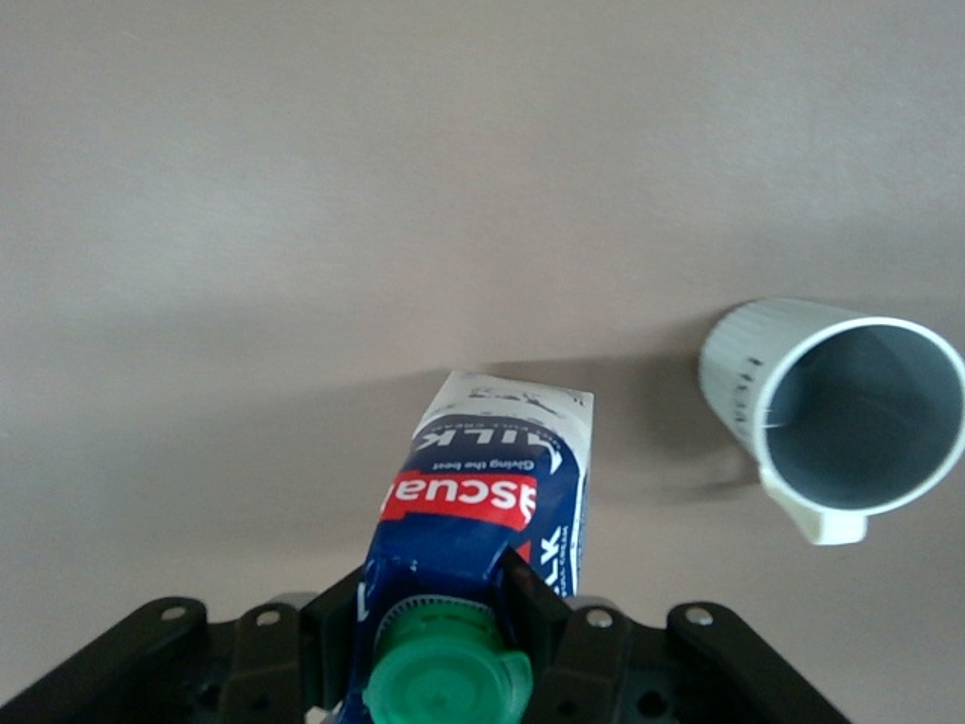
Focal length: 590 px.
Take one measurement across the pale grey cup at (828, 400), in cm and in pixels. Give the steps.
Physical size ≈ 8.0 cm
Endpoints: (753, 457), (926, 329)
Size in the image = sqrt((926 - 753)^2 + (457 - 329)^2) = 215 px
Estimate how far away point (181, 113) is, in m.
0.317
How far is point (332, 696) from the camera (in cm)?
8.6
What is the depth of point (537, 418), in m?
0.197
